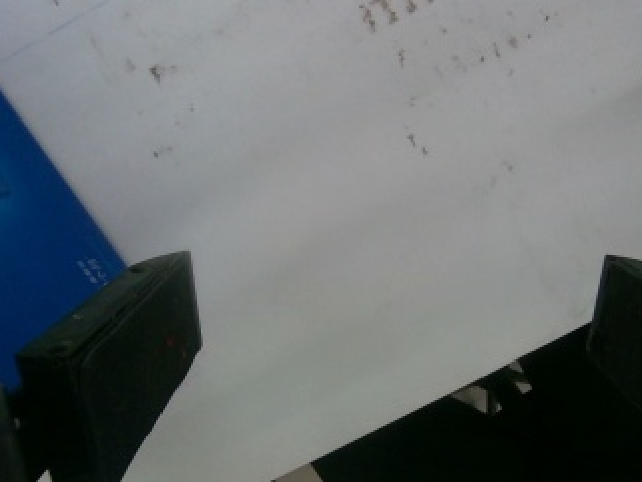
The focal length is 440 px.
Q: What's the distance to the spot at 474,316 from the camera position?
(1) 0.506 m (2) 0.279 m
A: (2)
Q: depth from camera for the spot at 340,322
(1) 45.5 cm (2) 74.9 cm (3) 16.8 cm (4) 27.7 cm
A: (4)
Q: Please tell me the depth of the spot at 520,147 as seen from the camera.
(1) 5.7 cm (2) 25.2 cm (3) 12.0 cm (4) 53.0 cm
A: (2)
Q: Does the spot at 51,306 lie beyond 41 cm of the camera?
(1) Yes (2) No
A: (2)
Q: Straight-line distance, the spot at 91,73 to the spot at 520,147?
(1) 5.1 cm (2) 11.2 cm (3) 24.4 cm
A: (3)
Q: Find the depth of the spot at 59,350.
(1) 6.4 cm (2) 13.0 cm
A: (1)
